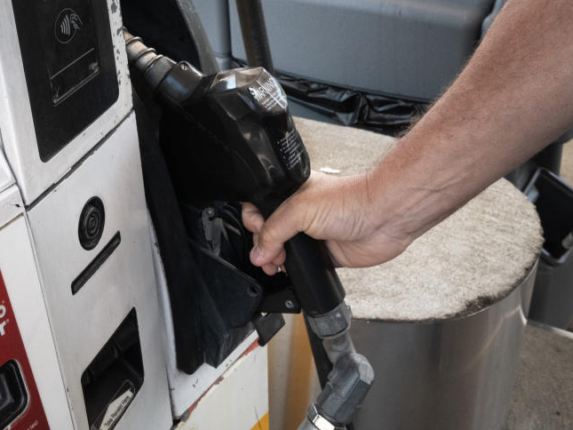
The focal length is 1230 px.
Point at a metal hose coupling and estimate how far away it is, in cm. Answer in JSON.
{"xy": [335, 391], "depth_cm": 131.9}
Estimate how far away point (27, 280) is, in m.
1.033
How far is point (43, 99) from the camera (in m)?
1.022
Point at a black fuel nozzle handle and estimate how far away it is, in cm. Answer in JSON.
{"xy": [238, 154], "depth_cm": 118.1}
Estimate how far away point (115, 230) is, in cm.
115.0
